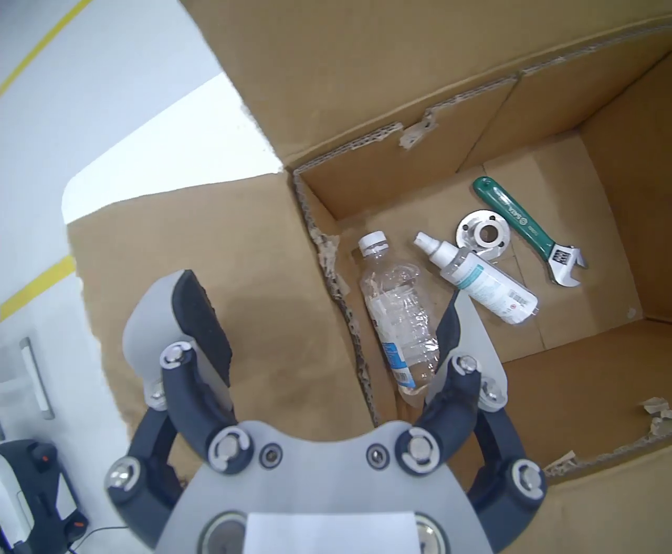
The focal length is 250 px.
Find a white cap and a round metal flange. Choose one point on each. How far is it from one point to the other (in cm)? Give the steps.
White cap: at (442, 253), depth ≈ 26.0 cm
Round metal flange: at (484, 231), depth ≈ 27.5 cm
Offset across the image ≈ 6.1 cm
Depth offset = 27.5 - 26.0 = 1.5 cm
Distance = √(offset across the image² + depth offset²) = √(6.1² + 1.5²) = 6.3 cm
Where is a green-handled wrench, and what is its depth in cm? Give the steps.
Position in the image: (560, 258)
Opposite edges: (489, 178), (571, 270)
Apparent size = √((571 - 489)² + (270 - 178)²) = 123 px
Actual size ≈ 13.1 cm
Depth = focal length · actual size / apparent size = 250 · 13.1 / 123 = 26.6 cm
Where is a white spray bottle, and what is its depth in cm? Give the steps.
Position in the image: (491, 287)
Opposite edges: (416, 235), (530, 315)
Apparent size = √((530 - 416)² + (315 - 235)²) = 139 px
Actual size ≈ 13.6 cm
Depth = focal length · actual size / apparent size = 250 · 13.6 / 139 = 24.5 cm
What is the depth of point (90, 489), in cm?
119.3
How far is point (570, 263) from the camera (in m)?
0.251
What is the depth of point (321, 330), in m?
0.149
